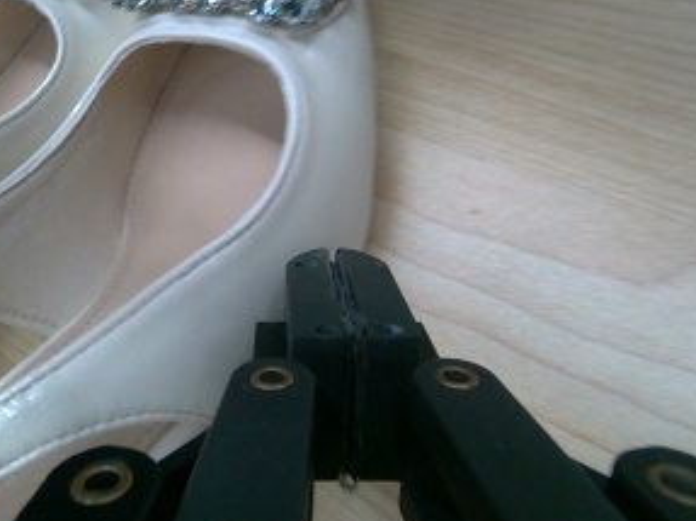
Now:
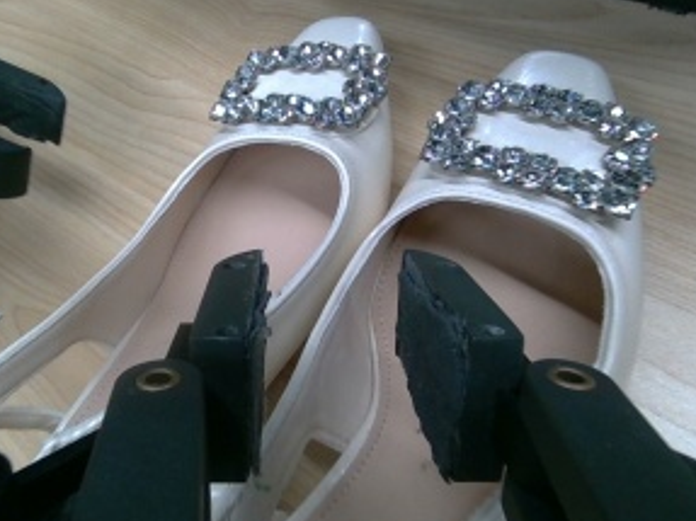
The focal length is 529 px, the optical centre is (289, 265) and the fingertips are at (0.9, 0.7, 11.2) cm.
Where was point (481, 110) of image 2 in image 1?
out of view
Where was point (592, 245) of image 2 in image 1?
[272, 62]
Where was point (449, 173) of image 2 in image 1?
[139, 16]
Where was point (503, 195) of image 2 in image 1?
[186, 25]
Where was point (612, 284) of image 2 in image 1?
[291, 101]
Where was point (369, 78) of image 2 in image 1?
out of view
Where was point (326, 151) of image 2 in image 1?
[45, 13]
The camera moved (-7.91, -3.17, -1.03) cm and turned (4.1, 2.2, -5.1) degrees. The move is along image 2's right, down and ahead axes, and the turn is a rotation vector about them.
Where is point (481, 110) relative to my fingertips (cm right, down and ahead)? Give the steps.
Same point in image 1: out of view, so can't triangulate
Estimated depth ≈ 15.1 cm
Right of the camera = (x - centre x) · depth / focal length = (481 - 289) · 15.1 / 529 = 5.5 cm
Down from the camera = (y - centre y) · depth / focal length = (110 - 265) · 15.1 / 529 = -4.4 cm
From the fingertips = (right, down, depth) - fingertips = (5.5, -4.4, 15.1) - (0.9, 0.7, 11.2) = (4.6, -5.1, 3.9) cm
Between the fingers? no
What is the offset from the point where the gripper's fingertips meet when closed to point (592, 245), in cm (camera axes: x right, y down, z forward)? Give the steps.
Same point in image 1: (272, 62)
Lens distortion: small
Without the rotation = (272, 62) rotated by (-4.1, -2.2, 5.1) degrees = (268, 102)
Shift in x = 268 - 592 = -324 px
Pixels from centre = 268 - 289 = -21 px
Depth = (focal length · move right - pixels from centre · move ahead) / shift = (529 · (-7.91) - (-21) · (-1.03)) / (-324) = (-4184.39 - 21.63) / (-324) = -4206.02 / (-324) = 13.0 cm
Right of the camera = (x - centre x) · depth / focal length = (592 - 289) · 13.0 / 529 = 7.4 cm
Down from the camera = (y - centre y) · depth / focal length = (245 - 265) · 13.0 / 529 = -0.5 cm
From the fingertips = (right, down, depth) - fingertips = (7.4, -0.5, 13.0) - (0.9, 0.7, 11.2) = (6.5, -1.2, 1.8) cm
Between the fingers? no
